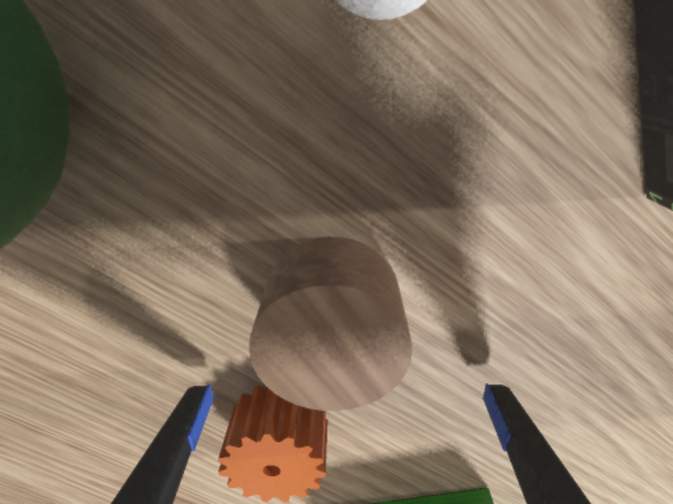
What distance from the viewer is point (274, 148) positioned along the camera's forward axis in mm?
97

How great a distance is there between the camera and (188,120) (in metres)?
0.09

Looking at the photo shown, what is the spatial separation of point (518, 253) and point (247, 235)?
0.07m

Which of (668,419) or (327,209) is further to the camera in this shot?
(668,419)

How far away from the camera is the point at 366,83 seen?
0.09 m

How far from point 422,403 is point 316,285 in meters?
0.08

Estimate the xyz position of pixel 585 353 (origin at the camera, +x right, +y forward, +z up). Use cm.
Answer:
(7.9, 12.6, -3.2)

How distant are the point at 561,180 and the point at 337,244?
2.32 inches

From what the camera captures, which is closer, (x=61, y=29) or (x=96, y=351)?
(x=61, y=29)

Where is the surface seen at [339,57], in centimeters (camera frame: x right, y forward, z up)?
(0.1, 8.7, 4.3)

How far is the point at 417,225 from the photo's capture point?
0.11 m

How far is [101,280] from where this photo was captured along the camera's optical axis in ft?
0.38

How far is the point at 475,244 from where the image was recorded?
109 mm

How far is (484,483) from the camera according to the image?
0.16 meters

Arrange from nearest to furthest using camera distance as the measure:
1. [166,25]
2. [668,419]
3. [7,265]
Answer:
[166,25], [7,265], [668,419]

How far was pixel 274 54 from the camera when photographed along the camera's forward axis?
0.286 feet

